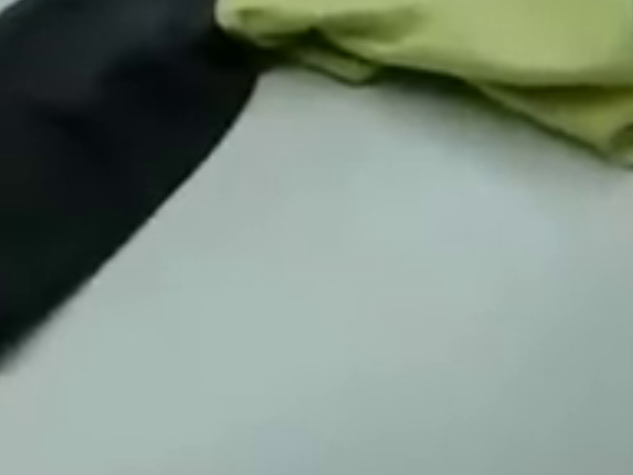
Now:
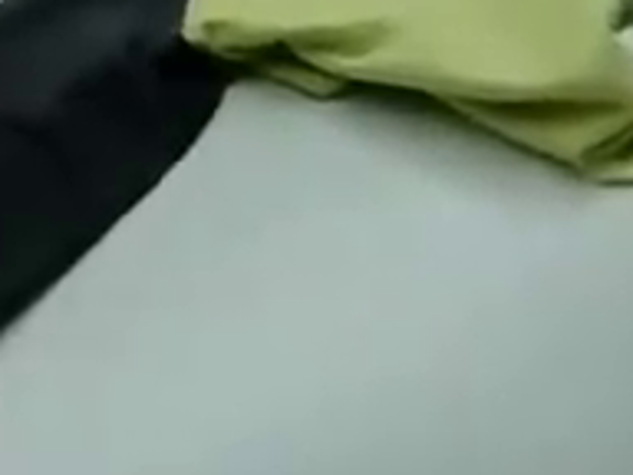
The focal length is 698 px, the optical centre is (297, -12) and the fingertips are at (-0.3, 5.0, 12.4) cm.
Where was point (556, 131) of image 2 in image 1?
[584, 115]
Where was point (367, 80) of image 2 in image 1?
[400, 66]
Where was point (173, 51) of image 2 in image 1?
[208, 37]
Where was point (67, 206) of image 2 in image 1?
[104, 194]
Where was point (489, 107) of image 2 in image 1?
[519, 91]
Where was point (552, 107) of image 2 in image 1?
[581, 91]
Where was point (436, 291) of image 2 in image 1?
[470, 273]
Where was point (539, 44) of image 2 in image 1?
[567, 30]
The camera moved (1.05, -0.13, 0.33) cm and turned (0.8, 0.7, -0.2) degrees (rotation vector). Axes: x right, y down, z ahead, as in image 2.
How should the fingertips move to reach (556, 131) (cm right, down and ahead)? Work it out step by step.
Same point in image 1: (584, 115)
Lens distortion: too large to triangulate
Depth ≈ 27.0 cm
Right of the camera ≈ 10.7 cm
Down from the camera ≈ 5.9 cm
Offset = (right, down, depth) - fingertips = (10.7, 5.9, 27.0) - (-0.3, 5.0, 12.4) = (11.0, 0.9, 14.6) cm
Between the fingers? no
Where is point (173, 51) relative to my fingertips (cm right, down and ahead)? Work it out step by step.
Same point in image 1: (208, 37)
Lens distortion: too large to triangulate
Depth ≈ 30.4 cm
Right of the camera = (x - centre x) · depth / focal length = (173 - 297) · 30.4 / 698 = -5.4 cm
Down from the camera = (y - centre y) · depth / focal length = (51 - (-12)) · 30.4 / 698 = 2.7 cm
Offset = (right, down, depth) - fingertips = (-5.4, 2.7, 30.4) - (-0.3, 5.0, 12.4) = (-5.1, -2.3, 18.0) cm
Between the fingers? no
